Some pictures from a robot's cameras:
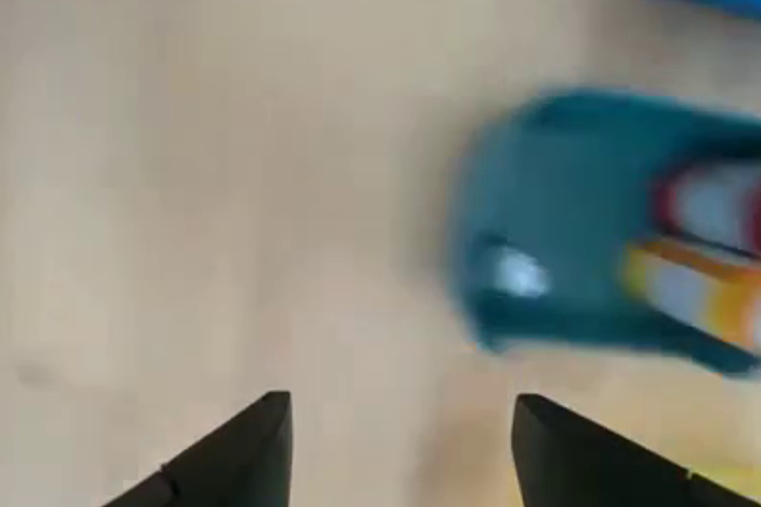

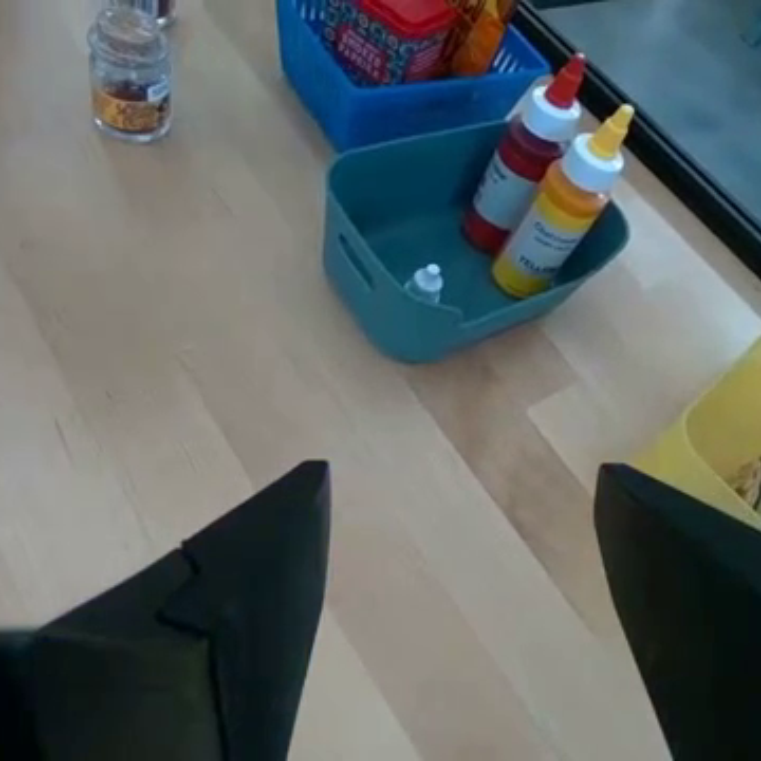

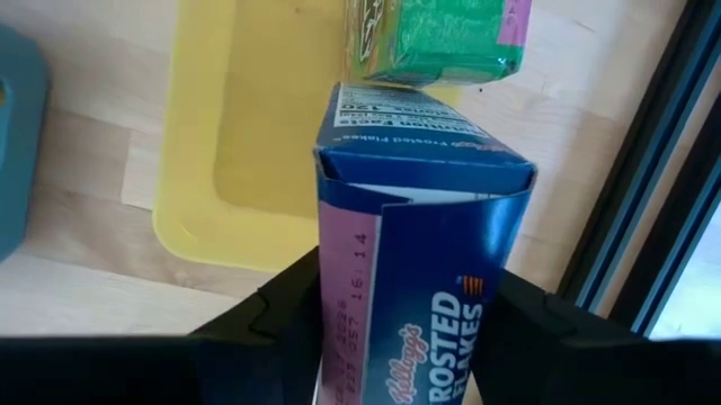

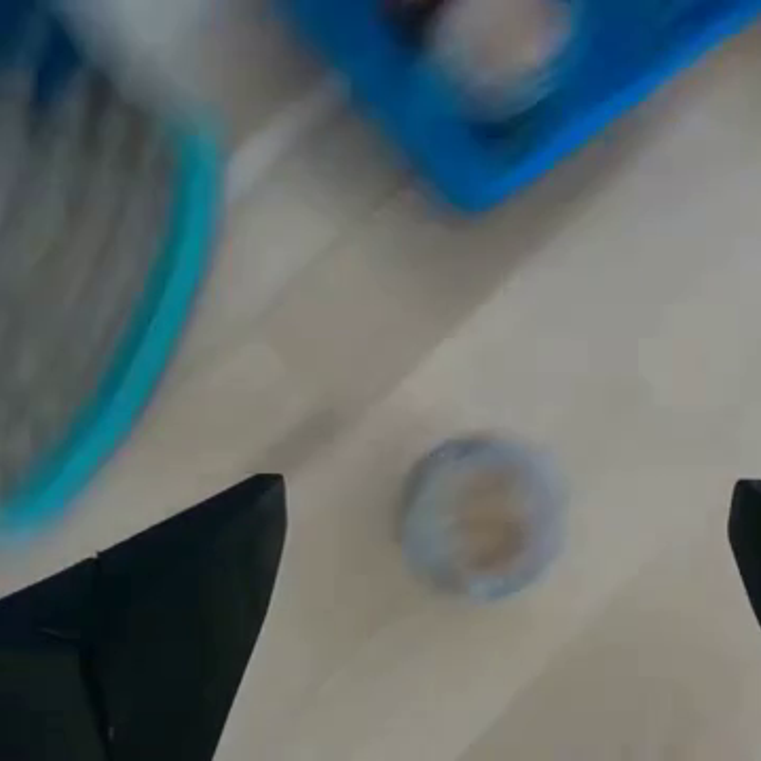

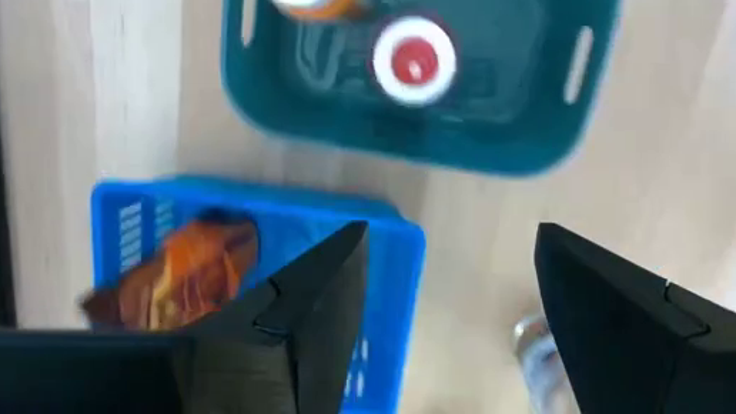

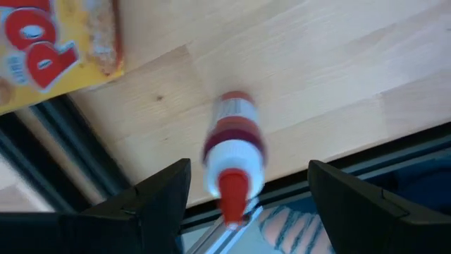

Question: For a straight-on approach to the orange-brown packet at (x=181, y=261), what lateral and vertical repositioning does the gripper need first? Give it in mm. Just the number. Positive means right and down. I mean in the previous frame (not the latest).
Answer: [-108, 53]

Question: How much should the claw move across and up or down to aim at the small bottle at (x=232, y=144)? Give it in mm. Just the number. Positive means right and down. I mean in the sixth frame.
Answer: [-8, -15]

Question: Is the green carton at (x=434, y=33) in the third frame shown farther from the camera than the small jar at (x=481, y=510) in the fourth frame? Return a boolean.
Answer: false

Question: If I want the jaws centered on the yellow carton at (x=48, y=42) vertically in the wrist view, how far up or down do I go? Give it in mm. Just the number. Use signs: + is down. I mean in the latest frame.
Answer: -57

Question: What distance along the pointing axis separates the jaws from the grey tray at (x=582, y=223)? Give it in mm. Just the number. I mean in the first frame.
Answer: 194

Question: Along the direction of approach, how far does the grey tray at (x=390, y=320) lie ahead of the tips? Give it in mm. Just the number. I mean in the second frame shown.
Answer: 219

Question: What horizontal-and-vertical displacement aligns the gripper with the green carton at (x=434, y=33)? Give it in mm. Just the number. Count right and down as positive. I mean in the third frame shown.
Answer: [9, -63]

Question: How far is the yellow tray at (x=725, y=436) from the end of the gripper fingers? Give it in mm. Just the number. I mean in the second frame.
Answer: 327

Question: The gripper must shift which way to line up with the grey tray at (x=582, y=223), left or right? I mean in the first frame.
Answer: right

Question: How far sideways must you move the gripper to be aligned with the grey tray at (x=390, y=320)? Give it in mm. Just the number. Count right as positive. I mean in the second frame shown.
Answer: -20

